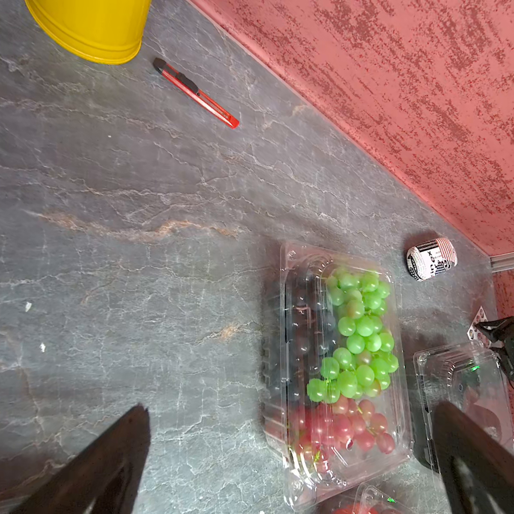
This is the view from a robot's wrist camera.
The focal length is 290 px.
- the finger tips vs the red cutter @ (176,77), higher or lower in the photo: Lower.
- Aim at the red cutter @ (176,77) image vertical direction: Up.
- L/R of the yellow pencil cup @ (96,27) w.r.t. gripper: Left.
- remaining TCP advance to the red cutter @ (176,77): 30.1 cm.
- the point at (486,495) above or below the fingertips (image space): Below.
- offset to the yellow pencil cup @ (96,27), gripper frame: Left: 16.6 cm, up: 13.9 cm, forward: 23.8 cm.
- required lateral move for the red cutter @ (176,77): Left.
